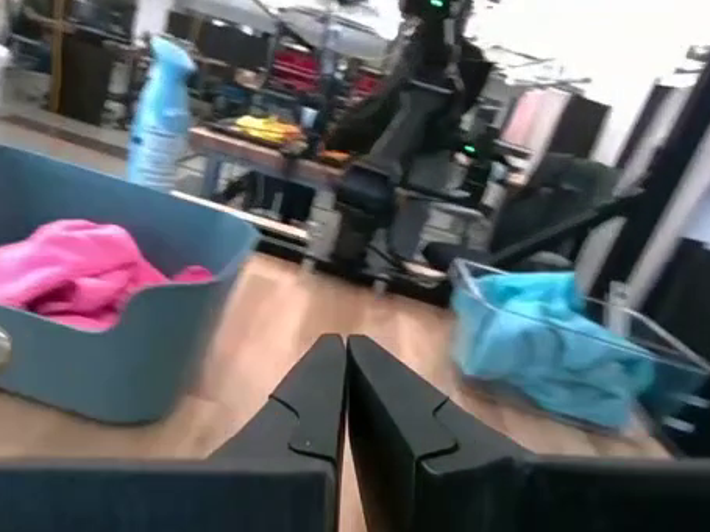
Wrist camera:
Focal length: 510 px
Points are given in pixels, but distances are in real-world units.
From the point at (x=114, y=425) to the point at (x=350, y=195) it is 47.5 centimetres.
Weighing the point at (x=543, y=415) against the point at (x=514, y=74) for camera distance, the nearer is the point at (x=543, y=415).
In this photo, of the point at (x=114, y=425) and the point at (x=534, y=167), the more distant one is the point at (x=534, y=167).
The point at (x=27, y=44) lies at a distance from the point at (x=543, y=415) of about 596.4 centimetres.
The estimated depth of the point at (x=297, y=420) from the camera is 6.7 centimetres.
